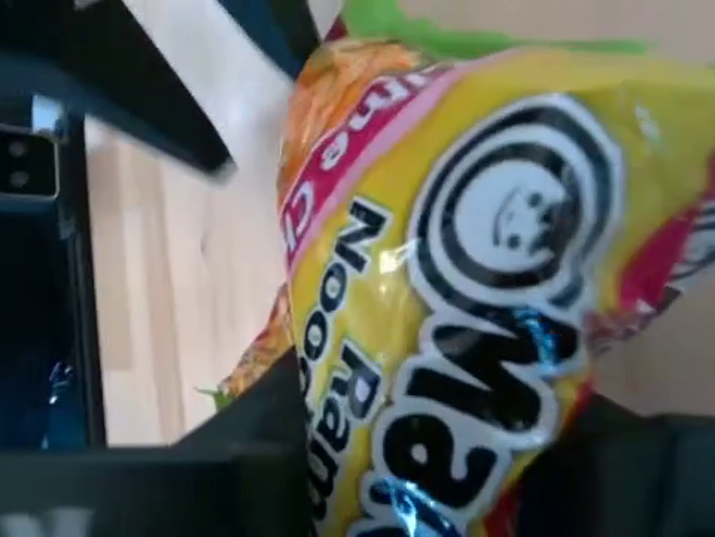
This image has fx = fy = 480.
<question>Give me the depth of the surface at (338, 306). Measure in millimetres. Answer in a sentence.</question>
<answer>The estimated depth of the surface at (338, 306) from the camera is 69 mm.</answer>
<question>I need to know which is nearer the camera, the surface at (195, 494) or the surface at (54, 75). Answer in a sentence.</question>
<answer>In the depth comparison of the surface at (195, 494) and the surface at (54, 75), the closer one is the surface at (195, 494).</answer>
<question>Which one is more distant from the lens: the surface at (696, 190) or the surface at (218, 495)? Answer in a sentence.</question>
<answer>Of the surface at (696, 190) and the surface at (218, 495), the one farther from the camera is the surface at (696, 190).</answer>
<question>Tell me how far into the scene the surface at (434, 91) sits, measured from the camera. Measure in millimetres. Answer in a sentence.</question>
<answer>From the look of it, the surface at (434, 91) is 65 mm from the camera.</answer>
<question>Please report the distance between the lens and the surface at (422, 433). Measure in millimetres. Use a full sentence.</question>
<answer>The distance from the camera to the surface at (422, 433) comes out to 61 mm.</answer>
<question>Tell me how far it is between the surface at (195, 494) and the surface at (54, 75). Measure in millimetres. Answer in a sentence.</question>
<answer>distance from the surface at (195, 494) to the surface at (54, 75) is roughly 135 mm</answer>
